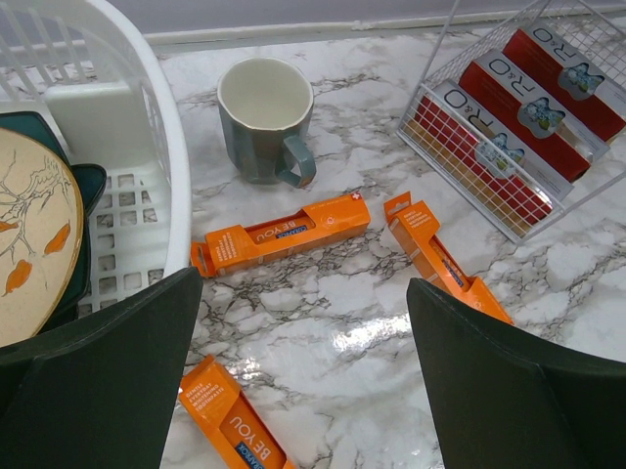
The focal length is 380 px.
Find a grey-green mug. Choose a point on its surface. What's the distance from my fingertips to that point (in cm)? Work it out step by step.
Where the fingertips would meet: pixel (299, 287), depth ≈ 14.9 cm
Grey-green mug: pixel (264, 93), depth ≈ 34.9 cm
Forward = object depth - fingertip depth = 34.9 - 14.9 = 20.0 cm
Right of the fingertips ≈ -4.0 cm
Down from the fingertips ≈ -15.2 cm
Distance = √(forward² + right² + down²) = √(20.0² + (-4.0)² + (-15.2)²) = 25.4 cm
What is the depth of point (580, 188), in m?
0.481
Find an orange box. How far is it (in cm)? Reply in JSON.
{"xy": [236, 248], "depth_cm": 35.4}
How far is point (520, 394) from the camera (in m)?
0.067
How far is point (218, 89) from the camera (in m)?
0.324
